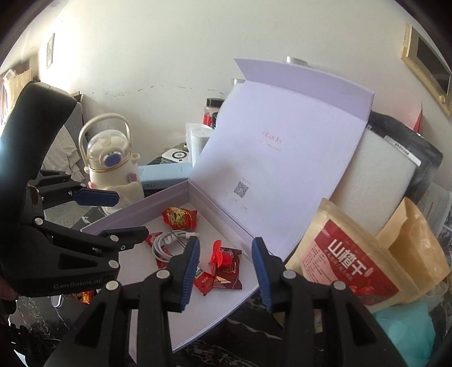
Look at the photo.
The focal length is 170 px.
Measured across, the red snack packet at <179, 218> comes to 38 mm.
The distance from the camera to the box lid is 228 mm.
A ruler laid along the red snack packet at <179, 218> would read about 59 mm.
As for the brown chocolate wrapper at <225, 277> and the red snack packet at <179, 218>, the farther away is the red snack packet.
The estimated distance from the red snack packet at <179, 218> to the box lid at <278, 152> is 190 mm.
